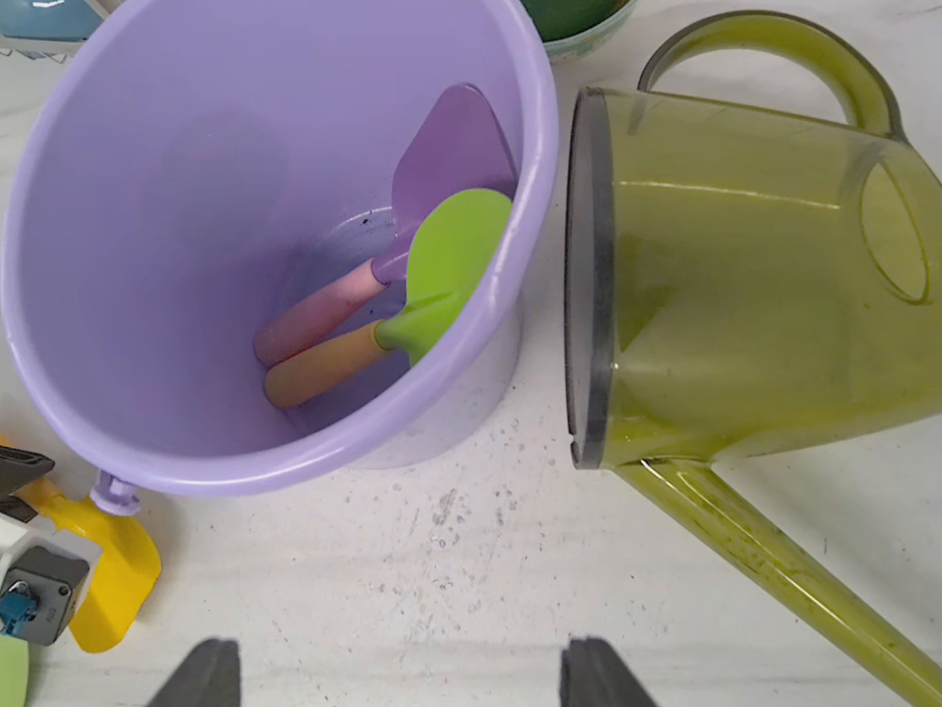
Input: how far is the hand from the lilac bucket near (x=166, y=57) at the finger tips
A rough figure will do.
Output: About 10 inches
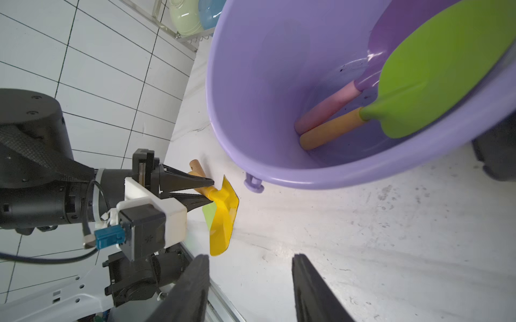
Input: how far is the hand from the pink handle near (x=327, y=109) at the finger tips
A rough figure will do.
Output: About 8 inches
